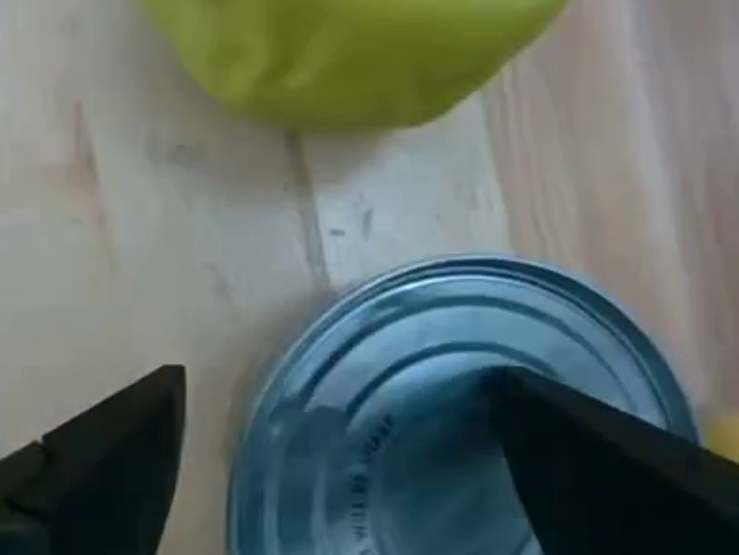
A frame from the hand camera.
<question>Please report the distance between the lens and pixel (153, 155). I need it in centimeters. Round it.</question>
<answer>The camera is 11 cm from pixel (153, 155).</answer>
<question>Please report the distance between the lens and the tin can seen at (465, 439). I need it in centimeters. Round it.</question>
<answer>The camera is 11 cm from the tin can seen at (465, 439).</answer>
<question>Please report the distance between the lens and pixel (728, 252). I need it in centimeters. Round it.</question>
<answer>The camera is 15 cm from pixel (728, 252).</answer>
<question>Please report the distance between the lens and pixel (652, 128). I need it in centimeters. Round it.</question>
<answer>The camera is 15 cm from pixel (652, 128).</answer>
<question>Please report the distance between the lens and pixel (732, 315). I need it in centimeters. Round it.</question>
<answer>The camera is 15 cm from pixel (732, 315).</answer>
